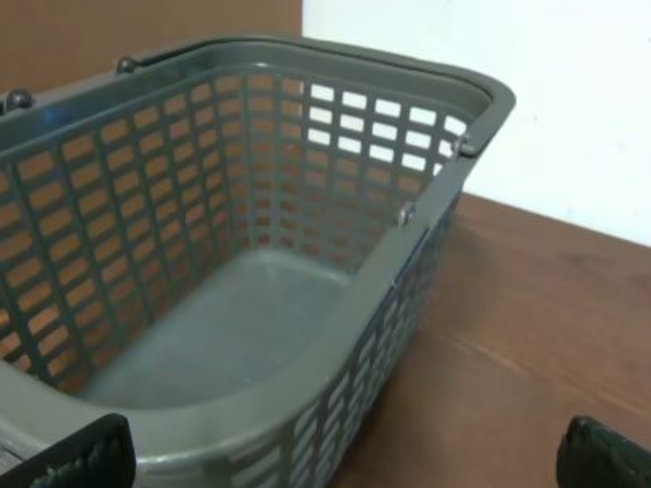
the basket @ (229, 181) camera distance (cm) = 58.5
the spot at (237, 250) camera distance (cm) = 63.1
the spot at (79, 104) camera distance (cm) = 39.1
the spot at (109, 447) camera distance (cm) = 8.9
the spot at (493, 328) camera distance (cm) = 58.2
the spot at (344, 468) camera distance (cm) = 43.5
